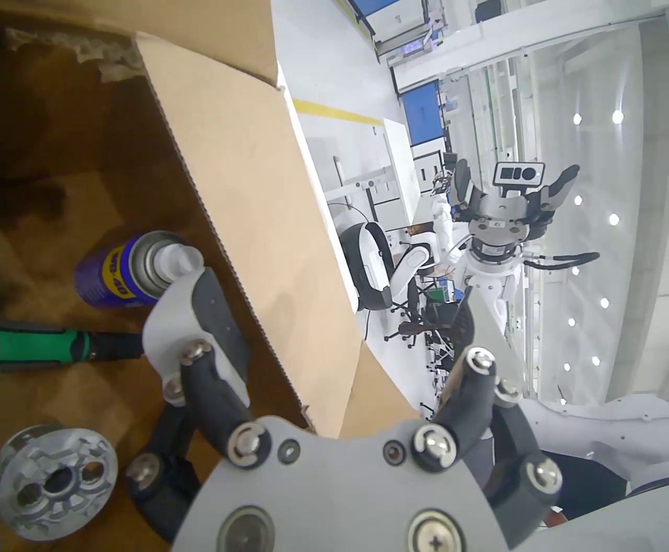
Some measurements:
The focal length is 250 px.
closest between the point at (528,72) and the point at (389,14): the point at (389,14)
depth reading for the point at (281,129): 0.5 ft
camera-to-point at (245,443) distance: 0.2 ft
the point at (521,114) vs the point at (462,19) closest: the point at (462,19)
the point at (316,242) z distance from camera: 0.6 ft
